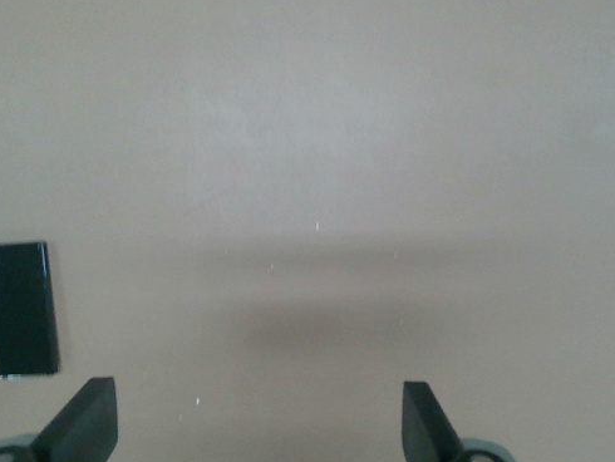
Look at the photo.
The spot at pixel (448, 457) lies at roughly 4.5in from the camera.
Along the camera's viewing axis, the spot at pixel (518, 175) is 21.6in out.
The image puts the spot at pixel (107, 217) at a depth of 21.6in.
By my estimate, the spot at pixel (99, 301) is 22.1in from the camera.
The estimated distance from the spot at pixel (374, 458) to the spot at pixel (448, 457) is 20.5in.
